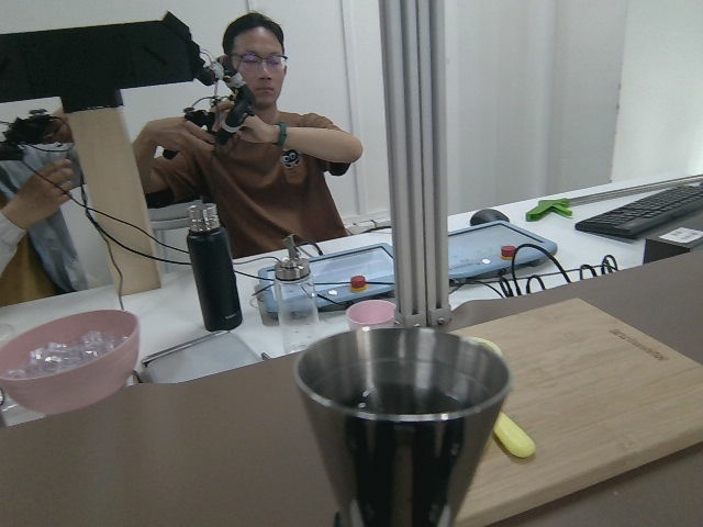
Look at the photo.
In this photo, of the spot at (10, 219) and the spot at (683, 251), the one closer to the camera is the spot at (683, 251).
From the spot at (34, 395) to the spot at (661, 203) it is 1094mm.
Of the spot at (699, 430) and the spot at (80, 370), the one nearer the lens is the spot at (699, 430).
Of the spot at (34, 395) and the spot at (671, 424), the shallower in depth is the spot at (671, 424).
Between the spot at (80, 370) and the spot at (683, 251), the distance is 805mm.
